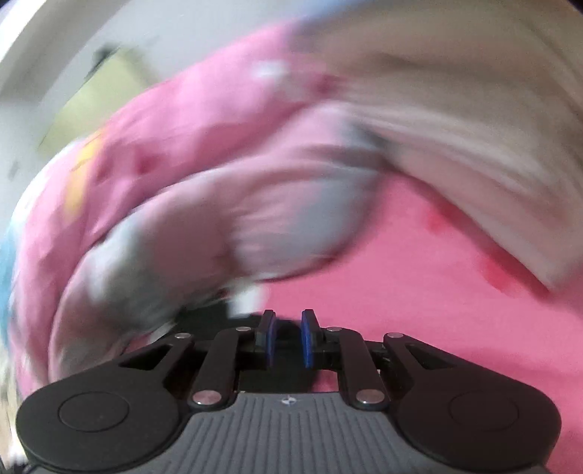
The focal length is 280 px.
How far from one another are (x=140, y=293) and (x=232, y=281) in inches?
4.83

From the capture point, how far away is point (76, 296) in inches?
11.78

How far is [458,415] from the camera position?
4.3cm

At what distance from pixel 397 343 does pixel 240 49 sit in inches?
15.22

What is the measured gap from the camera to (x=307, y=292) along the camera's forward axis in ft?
0.813

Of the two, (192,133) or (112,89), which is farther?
(112,89)

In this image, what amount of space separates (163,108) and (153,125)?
0.028m

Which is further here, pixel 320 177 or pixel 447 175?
pixel 320 177

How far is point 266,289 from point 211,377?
22.4 centimetres

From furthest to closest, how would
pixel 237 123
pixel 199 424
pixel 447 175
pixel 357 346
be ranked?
1. pixel 237 123
2. pixel 447 175
3. pixel 357 346
4. pixel 199 424

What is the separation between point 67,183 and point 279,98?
1.032 ft

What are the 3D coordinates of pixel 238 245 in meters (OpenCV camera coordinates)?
(-0.054, 0.008, 0.278)

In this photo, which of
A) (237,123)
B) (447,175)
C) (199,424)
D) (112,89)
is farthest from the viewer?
(112,89)

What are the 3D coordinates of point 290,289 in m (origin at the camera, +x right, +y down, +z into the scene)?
(-0.001, 0.050, 0.264)

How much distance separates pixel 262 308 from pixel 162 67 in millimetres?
2463

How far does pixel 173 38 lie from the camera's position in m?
1.754

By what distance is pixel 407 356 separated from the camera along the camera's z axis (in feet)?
0.238

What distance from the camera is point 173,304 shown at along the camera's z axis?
0.340 meters

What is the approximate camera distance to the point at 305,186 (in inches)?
10.10

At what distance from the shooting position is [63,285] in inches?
12.11

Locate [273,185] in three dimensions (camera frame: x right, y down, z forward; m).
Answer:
(-0.017, -0.048, 0.255)

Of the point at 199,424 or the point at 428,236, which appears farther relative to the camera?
the point at 428,236

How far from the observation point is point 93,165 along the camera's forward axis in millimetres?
294
